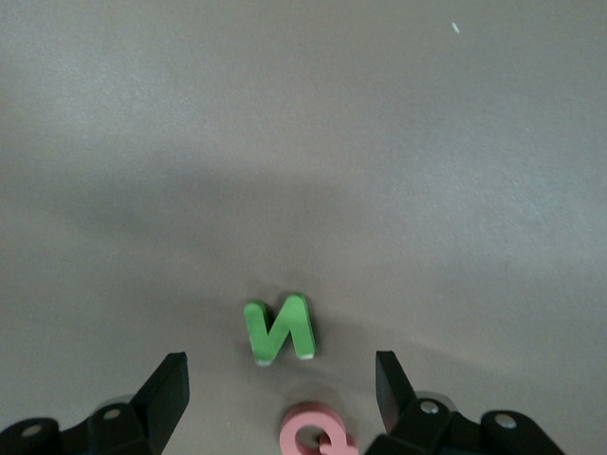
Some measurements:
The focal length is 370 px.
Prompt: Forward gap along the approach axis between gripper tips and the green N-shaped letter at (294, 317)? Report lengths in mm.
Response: 13

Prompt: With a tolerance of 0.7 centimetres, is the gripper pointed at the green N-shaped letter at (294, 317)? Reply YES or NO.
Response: NO

